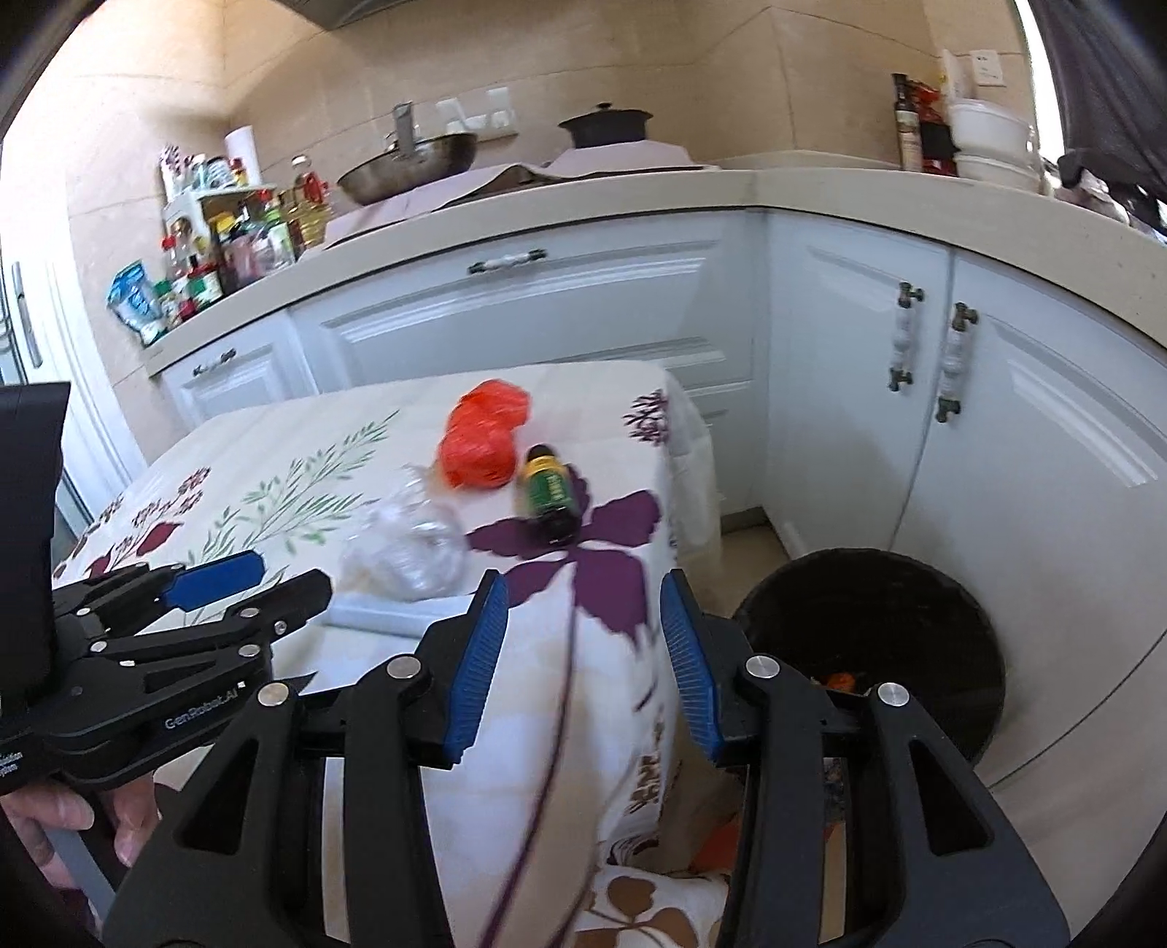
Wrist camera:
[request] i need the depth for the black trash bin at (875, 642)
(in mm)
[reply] About 394 millimetres.
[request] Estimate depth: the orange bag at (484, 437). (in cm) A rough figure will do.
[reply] About 24 centimetres.
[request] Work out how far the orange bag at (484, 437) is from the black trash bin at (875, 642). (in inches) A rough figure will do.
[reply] About 18 inches.
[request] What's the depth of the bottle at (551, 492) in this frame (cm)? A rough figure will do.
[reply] About 22 centimetres.
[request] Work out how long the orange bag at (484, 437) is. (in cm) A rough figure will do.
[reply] About 7 centimetres.
